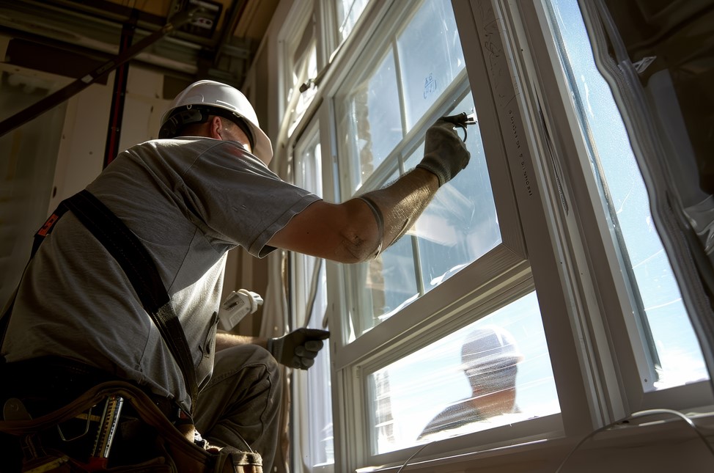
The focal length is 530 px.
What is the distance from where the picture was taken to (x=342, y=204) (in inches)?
45.4

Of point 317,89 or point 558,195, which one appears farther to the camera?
point 317,89

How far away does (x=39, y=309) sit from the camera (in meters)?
1.02

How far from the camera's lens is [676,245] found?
0.61 m

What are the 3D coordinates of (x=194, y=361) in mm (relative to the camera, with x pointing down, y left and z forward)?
(287, 374, 1229)

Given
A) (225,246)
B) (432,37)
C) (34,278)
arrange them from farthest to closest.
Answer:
(432,37), (225,246), (34,278)

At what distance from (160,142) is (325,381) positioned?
1153 millimetres

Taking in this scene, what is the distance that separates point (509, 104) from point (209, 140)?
681 millimetres

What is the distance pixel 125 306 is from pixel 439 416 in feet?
2.39

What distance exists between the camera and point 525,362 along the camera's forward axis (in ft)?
3.34

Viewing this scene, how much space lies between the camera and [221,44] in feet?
11.1

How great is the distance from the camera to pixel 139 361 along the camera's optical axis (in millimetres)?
1012

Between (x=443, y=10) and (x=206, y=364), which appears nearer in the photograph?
(x=206, y=364)

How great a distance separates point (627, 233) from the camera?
83cm

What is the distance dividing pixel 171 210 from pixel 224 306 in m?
0.87

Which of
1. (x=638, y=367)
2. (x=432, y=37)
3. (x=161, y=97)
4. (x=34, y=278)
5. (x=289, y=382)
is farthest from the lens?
(x=161, y=97)

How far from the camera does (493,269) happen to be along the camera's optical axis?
1036 mm

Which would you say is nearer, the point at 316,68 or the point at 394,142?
the point at 394,142

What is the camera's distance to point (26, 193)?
2.77 metres

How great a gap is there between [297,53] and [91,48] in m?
1.32

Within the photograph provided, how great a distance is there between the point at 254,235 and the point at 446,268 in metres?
0.47

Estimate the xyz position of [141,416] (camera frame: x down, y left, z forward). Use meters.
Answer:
(0.31, 0.37, 0.91)

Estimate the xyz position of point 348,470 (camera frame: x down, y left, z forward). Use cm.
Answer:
(69, 2, 158)
